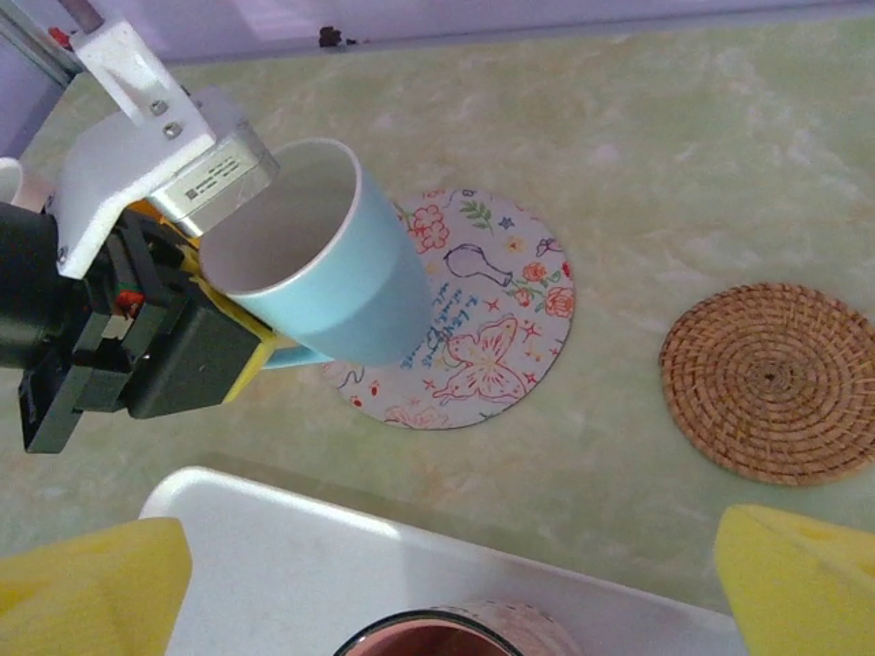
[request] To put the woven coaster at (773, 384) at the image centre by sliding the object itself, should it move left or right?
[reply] left
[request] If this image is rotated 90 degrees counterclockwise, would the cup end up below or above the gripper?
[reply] below
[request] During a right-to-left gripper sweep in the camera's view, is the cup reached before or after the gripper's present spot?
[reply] after
